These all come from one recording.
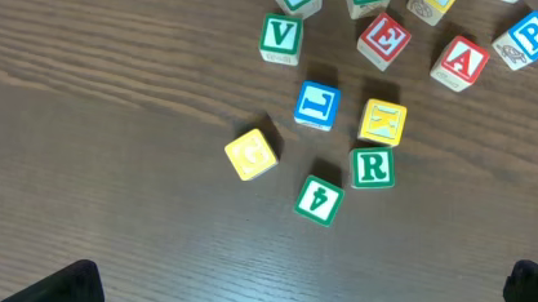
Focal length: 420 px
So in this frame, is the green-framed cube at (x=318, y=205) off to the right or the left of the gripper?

right

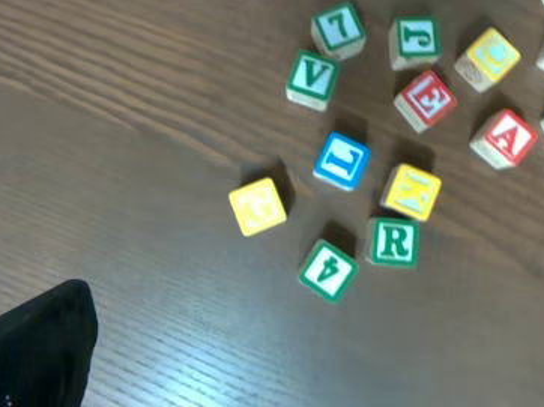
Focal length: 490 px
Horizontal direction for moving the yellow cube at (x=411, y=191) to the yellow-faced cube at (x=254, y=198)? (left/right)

left

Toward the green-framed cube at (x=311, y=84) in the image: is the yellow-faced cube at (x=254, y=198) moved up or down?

up

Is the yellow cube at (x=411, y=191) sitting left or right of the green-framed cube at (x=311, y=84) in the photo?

right

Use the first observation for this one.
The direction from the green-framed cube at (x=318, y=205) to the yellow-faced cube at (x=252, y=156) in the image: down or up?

up

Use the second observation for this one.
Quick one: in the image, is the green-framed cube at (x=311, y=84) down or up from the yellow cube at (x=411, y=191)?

up

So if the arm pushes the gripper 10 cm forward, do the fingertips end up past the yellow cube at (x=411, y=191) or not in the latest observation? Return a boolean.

false

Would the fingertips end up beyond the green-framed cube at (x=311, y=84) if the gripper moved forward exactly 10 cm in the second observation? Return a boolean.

false

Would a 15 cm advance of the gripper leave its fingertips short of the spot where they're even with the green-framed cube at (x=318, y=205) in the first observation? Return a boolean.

true

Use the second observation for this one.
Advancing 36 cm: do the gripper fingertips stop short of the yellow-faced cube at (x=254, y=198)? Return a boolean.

false

